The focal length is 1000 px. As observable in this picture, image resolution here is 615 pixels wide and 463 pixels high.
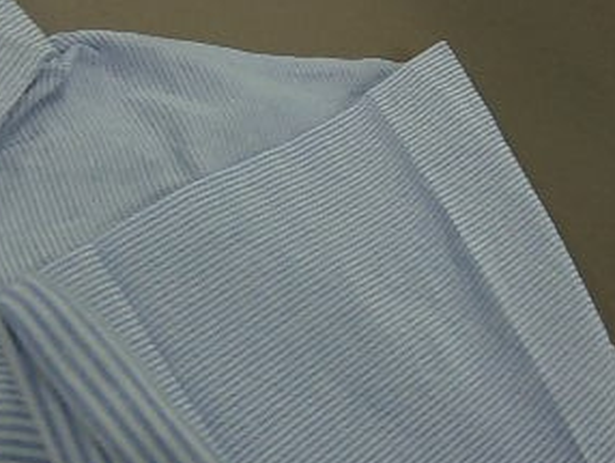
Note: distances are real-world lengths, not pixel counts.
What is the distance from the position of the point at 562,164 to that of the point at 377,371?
15.5 centimetres

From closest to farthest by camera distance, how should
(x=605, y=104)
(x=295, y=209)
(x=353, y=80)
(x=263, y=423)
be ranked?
(x=263, y=423) < (x=295, y=209) < (x=353, y=80) < (x=605, y=104)

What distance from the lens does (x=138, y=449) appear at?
19.3cm

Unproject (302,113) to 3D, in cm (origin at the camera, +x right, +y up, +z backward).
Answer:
(-0.2, 5.0, -42.0)

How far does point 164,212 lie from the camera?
0.369m

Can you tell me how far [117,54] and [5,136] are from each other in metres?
0.061

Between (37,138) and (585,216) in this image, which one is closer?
(37,138)

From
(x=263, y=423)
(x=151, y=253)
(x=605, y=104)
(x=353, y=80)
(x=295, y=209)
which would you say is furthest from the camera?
(x=605, y=104)

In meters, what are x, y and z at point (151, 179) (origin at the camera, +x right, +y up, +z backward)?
(-0.059, 0.020, -0.376)

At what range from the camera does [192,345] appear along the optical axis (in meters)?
0.343

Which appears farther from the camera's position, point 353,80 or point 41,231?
point 353,80

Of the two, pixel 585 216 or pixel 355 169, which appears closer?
pixel 355 169

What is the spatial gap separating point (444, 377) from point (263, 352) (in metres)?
0.068

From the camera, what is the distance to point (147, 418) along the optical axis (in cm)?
19.7

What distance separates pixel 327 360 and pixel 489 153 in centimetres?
13.6

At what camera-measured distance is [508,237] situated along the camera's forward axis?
42.1 cm

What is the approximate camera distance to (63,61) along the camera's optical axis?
0.387m

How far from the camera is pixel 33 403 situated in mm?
206

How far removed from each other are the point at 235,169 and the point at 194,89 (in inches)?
1.61

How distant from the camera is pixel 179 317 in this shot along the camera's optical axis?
0.347m

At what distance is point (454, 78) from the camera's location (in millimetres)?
452

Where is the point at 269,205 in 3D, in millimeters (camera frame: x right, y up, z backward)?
(-15, 10, -388)

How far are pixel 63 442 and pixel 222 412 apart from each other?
13.5 centimetres
